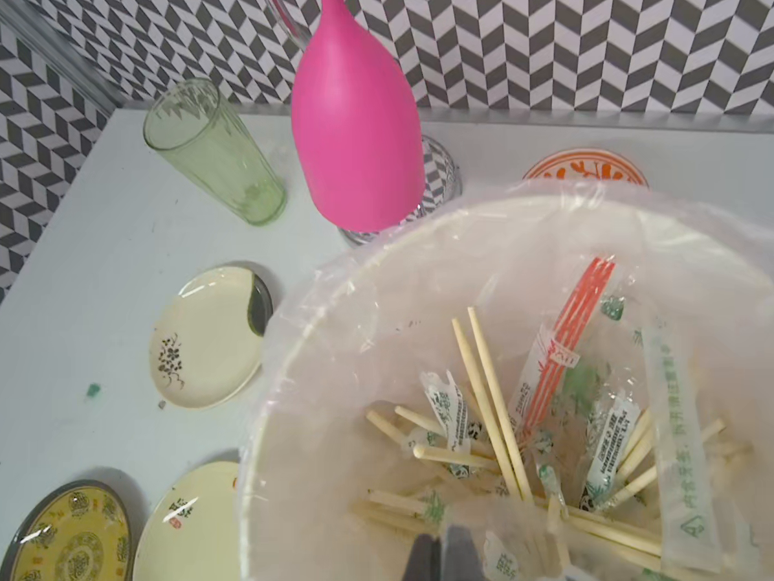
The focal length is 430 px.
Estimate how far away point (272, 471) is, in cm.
16.0
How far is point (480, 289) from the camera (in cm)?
18.7
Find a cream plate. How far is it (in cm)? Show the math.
Pixel: (208, 331)
Endpoints: (192, 408), (224, 266)
Apparent size = √((224 - 192)² + (408 - 266)²) = 146 px
Physical size ≈ 15.3 cm
Distance from the camera = focal length × physical size / apparent size = 430 × 15.3 / 146 = 45.1 cm
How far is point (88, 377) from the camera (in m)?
0.502
